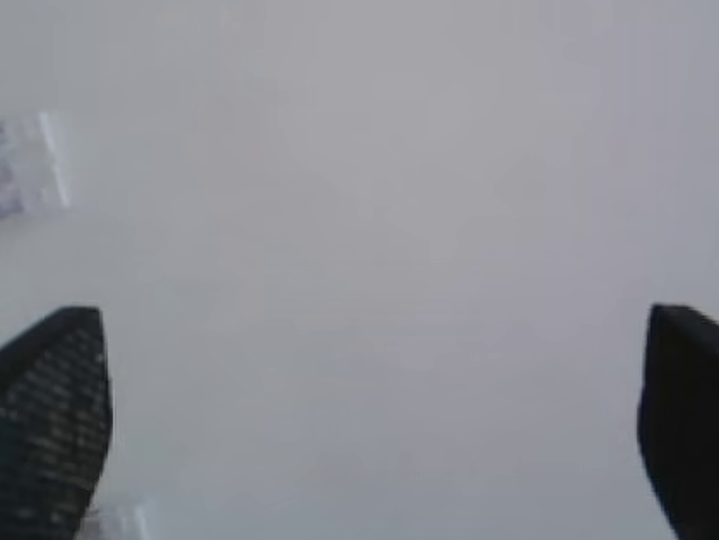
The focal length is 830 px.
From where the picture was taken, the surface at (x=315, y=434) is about 33 centimetres away.
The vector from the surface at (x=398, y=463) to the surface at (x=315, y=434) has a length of 3 centimetres.
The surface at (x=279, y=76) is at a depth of 31 centimetres.
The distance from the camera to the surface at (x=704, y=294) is 33 centimetres.
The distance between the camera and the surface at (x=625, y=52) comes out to 32 centimetres.
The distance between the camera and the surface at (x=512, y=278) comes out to 33 centimetres.
